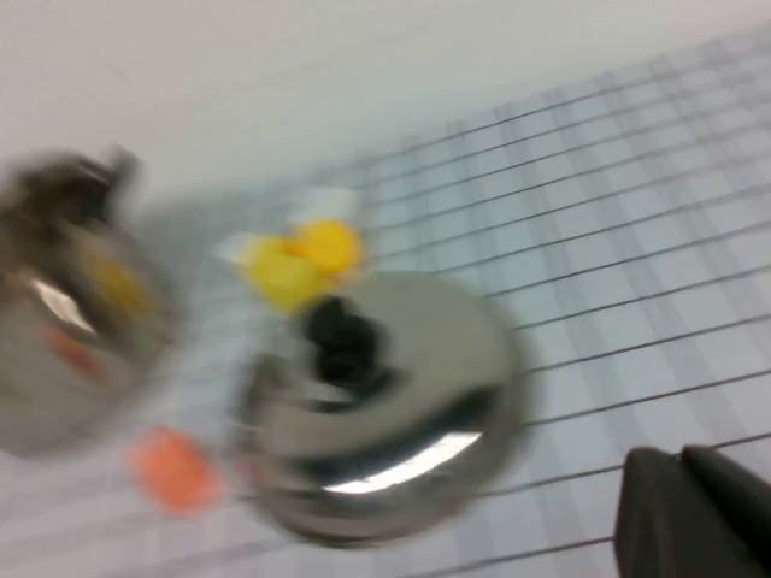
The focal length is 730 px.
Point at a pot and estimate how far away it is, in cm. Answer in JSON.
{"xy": [66, 326], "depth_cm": 53.5}
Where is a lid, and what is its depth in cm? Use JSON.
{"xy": [386, 411], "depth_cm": 43.5}
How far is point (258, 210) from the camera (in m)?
0.739
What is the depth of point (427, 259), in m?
0.586
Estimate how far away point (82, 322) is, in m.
0.543
